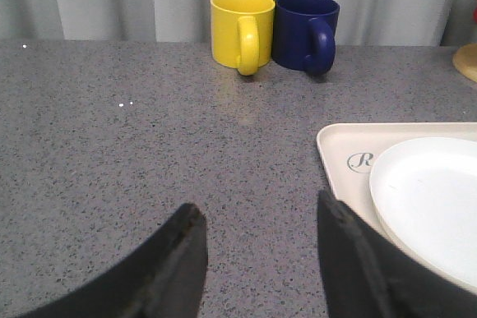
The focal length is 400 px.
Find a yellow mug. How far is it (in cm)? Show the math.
Pixel: (240, 14)
Edges: (211, 33), (271, 33)
Apparent size = 271 - 211 = 60 px
Real size ≈ 8.3 cm
Distance = focal length × real size / apparent size = 400 × 8.3 / 60 = 55.3 cm
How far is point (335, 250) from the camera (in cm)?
10.6
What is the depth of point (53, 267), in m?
0.30
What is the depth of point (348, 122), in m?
0.47
